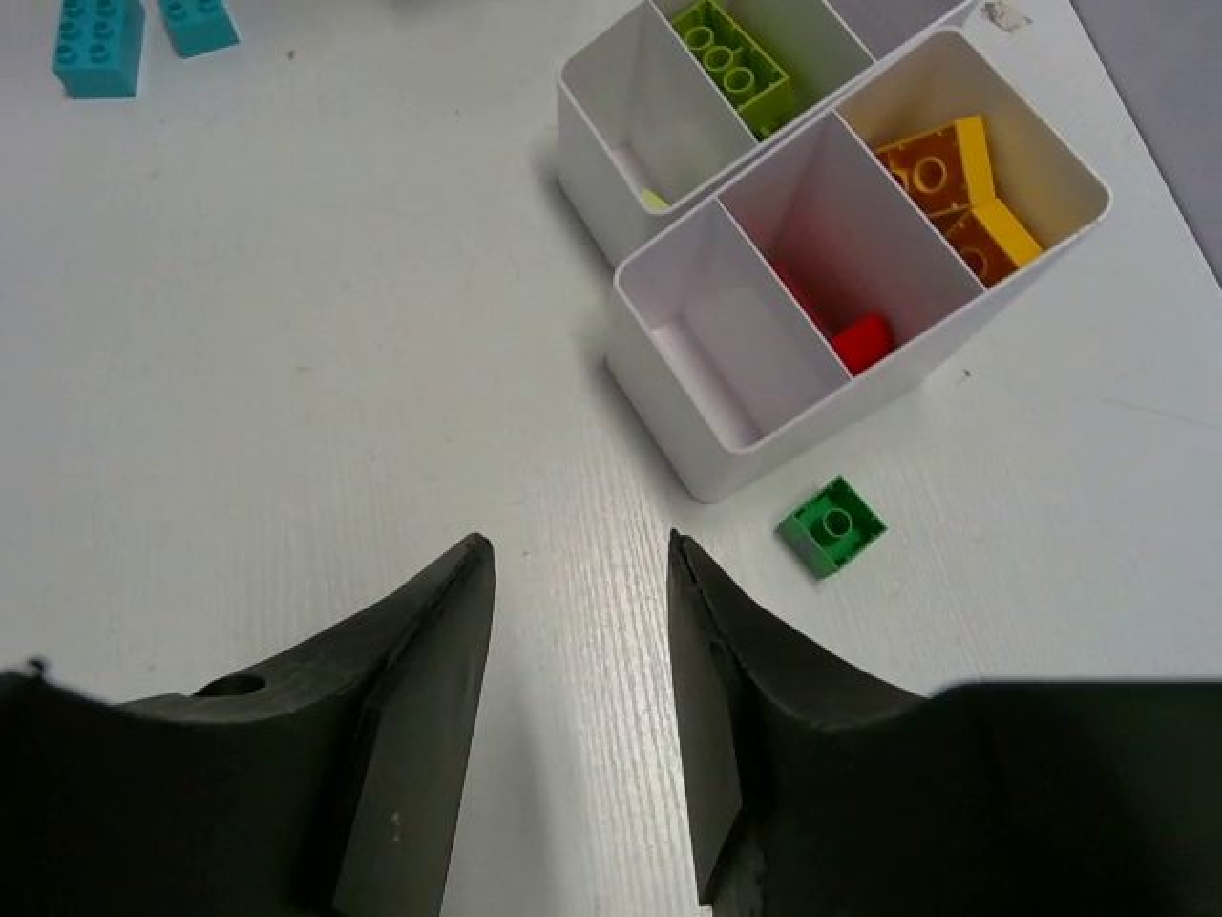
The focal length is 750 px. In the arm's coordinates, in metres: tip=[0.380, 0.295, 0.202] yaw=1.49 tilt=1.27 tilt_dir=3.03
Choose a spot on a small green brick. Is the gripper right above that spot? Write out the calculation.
Small green brick: at (833, 526)
Where the gripper would land: (551, 669)
Gap right in the image ≈ 0.125 m
Gap up in the image ≈ 0.064 m
Image right, in the arm's axes = (cos(yaw), sin(yaw)) = (cos(1.49), sin(1.49)) = (0.081, 0.997)
Image up, in the arm's axes = (-sin(yaw), cos(yaw)) = (-0.997, 0.081)
Move = gap right * image right + gap up * image up = 0.125 * (0.081, 0.997) + 0.064 * (-0.997, 0.081) = (-0.054, 0.130) m
New position = tip + move = (0.380, 0.295) + (-0.054, 0.130) = (0.326, 0.425) m
Length of the move = sqrt((-0.054)^2 + 0.130^2) = 0.141 m
Lined up (within 0.02 m)? 0.141 >= 0.02, so no
